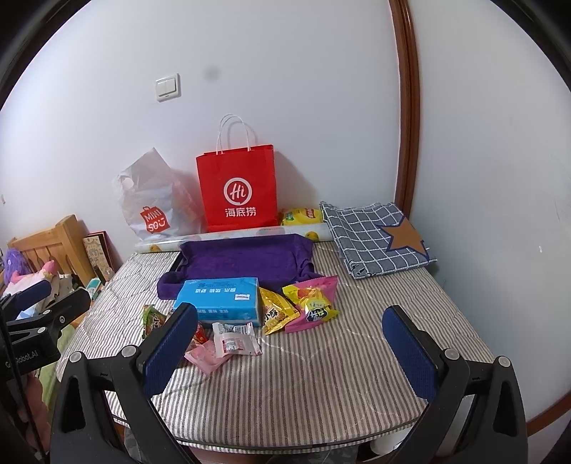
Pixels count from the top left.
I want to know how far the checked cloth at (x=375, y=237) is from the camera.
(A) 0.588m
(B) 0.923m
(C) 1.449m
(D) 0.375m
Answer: A
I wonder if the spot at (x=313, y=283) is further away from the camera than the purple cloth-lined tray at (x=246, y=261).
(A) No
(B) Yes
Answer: A
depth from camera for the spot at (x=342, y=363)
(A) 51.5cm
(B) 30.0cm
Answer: B
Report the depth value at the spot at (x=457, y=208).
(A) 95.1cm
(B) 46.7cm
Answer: B
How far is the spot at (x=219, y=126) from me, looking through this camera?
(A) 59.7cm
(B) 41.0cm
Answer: A
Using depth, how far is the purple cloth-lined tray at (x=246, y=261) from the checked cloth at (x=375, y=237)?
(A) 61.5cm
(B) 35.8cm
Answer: B
